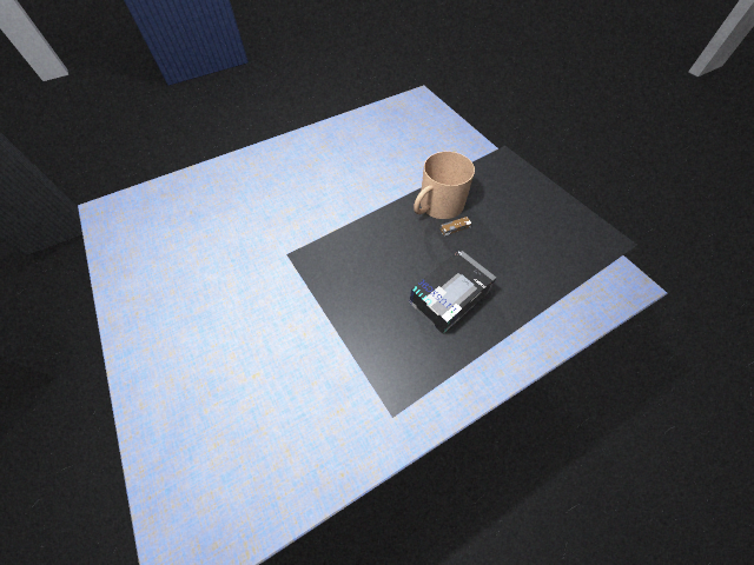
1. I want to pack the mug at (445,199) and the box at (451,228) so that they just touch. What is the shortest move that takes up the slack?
about 17 mm
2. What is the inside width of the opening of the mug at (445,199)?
about 88 mm
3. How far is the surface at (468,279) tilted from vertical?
about 90 degrees
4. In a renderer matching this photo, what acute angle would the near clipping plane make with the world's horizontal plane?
about 32 degrees
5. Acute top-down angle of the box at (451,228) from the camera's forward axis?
about 70 degrees
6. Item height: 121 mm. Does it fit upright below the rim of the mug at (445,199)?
no
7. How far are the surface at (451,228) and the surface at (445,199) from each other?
about 55 mm
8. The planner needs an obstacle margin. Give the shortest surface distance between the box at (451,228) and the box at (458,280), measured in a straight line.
about 67 mm
